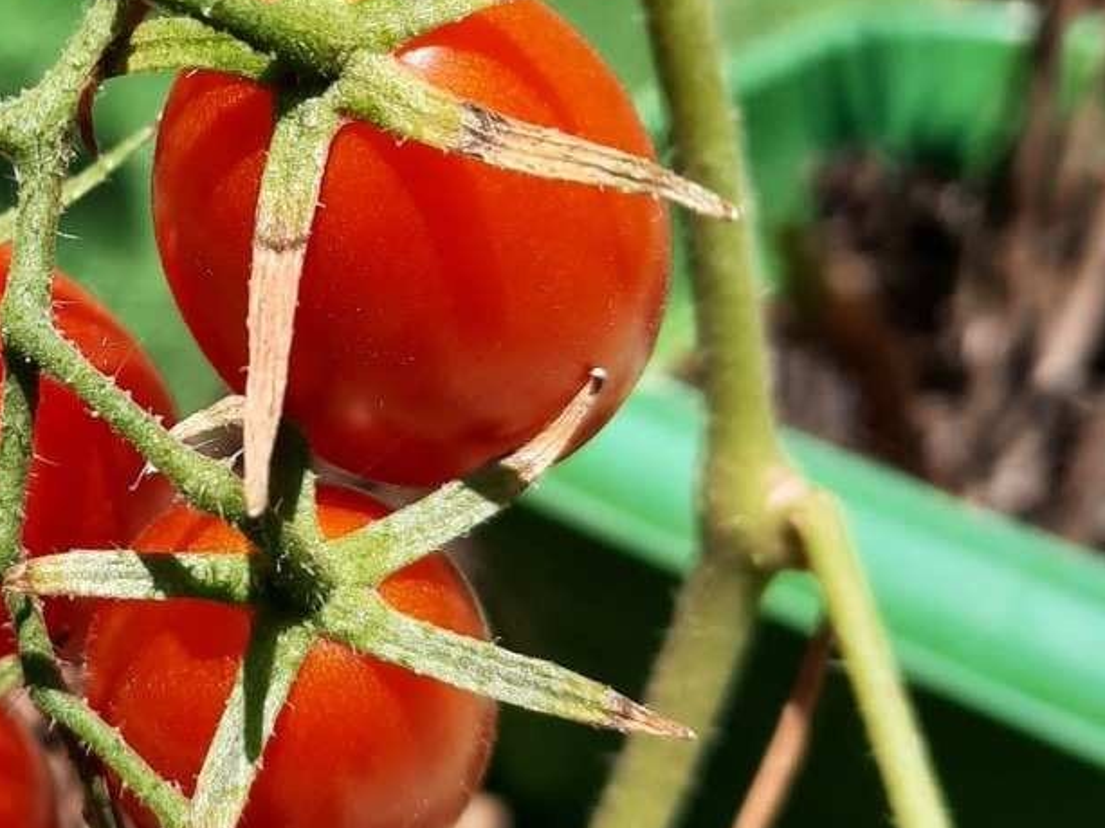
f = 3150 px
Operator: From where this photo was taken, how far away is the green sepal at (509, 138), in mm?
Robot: Approximately 159 mm.
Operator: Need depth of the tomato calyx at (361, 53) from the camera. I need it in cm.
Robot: It's 16.2 cm away.
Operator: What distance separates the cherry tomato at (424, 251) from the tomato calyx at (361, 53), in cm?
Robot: Estimated: 1.1 cm.
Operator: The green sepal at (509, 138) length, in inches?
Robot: That's around 0.8 in.
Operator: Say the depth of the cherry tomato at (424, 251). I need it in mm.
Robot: Maybe 166 mm.
